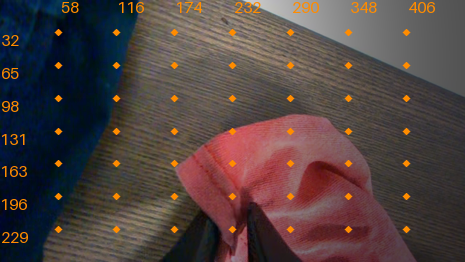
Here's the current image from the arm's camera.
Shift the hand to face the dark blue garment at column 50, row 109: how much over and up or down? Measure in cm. Left 6.1 cm, up 4.4 cm.
